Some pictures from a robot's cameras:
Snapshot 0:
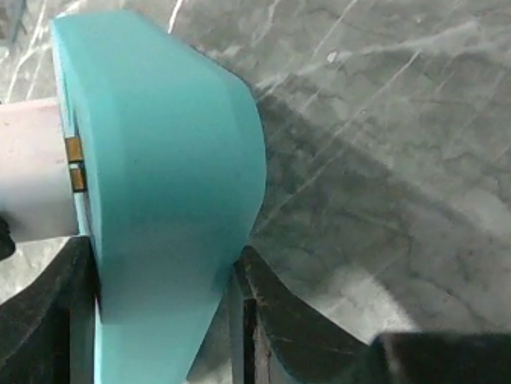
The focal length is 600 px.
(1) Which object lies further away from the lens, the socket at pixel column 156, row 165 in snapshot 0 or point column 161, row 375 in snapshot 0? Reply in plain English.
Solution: That's point column 161, row 375 in snapshot 0.
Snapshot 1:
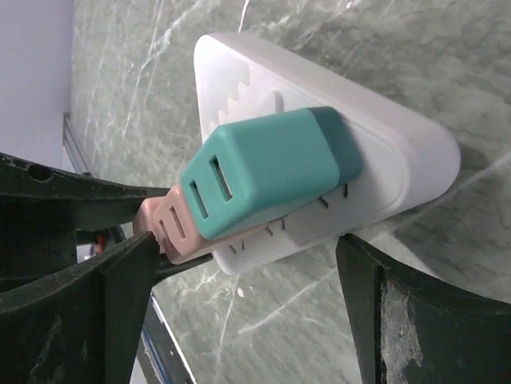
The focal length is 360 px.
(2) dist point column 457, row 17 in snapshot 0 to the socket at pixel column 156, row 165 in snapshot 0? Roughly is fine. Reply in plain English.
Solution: They're about 8 cm apart.
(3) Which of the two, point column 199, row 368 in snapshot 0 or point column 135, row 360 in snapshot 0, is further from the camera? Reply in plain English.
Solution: Point column 199, row 368 in snapshot 0 is the more distant one.
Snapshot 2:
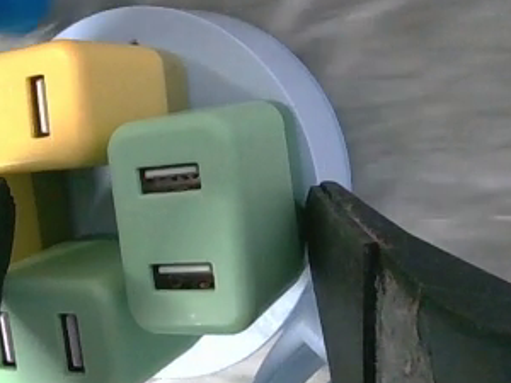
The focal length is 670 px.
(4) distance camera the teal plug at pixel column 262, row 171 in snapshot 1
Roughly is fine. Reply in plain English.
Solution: The depth is 10 cm.
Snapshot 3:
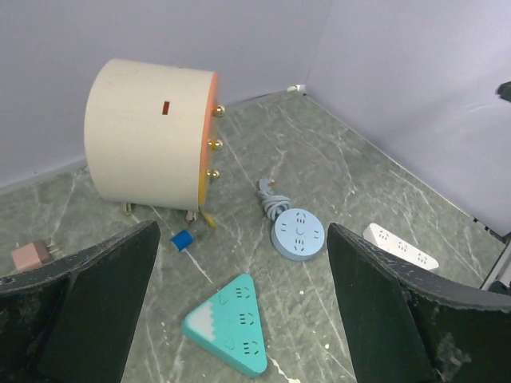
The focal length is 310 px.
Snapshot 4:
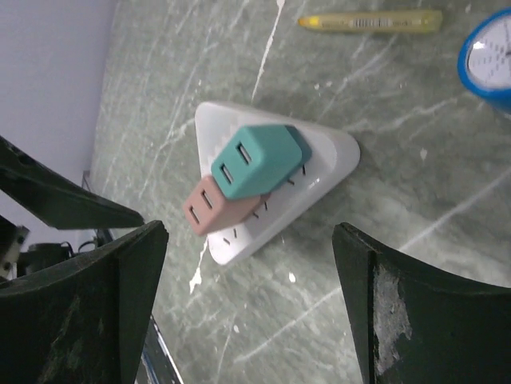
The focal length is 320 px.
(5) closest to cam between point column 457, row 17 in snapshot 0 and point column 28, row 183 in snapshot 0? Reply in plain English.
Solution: It looks like point column 28, row 183 in snapshot 0 is nearer.
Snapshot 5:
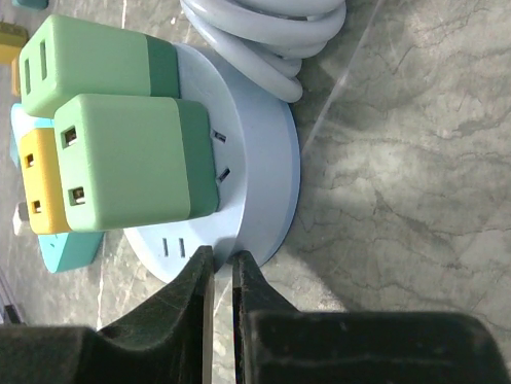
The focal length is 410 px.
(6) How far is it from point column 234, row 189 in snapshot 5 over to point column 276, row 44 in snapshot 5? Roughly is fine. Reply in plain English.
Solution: It's about 5 cm.
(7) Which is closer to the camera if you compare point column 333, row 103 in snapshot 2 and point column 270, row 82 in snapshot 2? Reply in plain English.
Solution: Point column 270, row 82 in snapshot 2.
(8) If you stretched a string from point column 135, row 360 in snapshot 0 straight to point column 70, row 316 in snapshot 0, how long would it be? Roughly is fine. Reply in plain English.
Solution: It's about 8 cm.
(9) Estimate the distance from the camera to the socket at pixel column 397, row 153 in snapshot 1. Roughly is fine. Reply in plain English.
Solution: Around 10 cm.
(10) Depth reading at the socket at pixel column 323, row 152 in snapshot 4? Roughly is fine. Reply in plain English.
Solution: Close to 19 cm.
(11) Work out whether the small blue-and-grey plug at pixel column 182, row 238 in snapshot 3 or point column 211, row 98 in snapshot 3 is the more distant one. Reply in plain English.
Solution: The small blue-and-grey plug at pixel column 182, row 238 in snapshot 3.
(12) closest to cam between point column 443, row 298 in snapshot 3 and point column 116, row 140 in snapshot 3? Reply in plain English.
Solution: Point column 443, row 298 in snapshot 3 sits closer.
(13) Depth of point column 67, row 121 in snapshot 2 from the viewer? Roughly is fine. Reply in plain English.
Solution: The depth is 12 cm.
